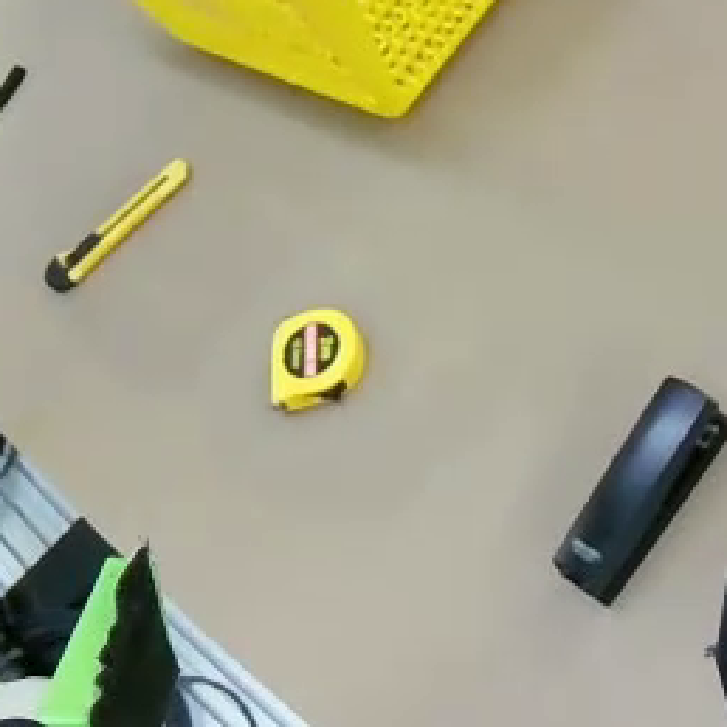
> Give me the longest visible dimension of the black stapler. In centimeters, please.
approximately 11.3 centimetres
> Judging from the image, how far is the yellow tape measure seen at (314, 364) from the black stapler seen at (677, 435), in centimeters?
approximately 23.8 centimetres
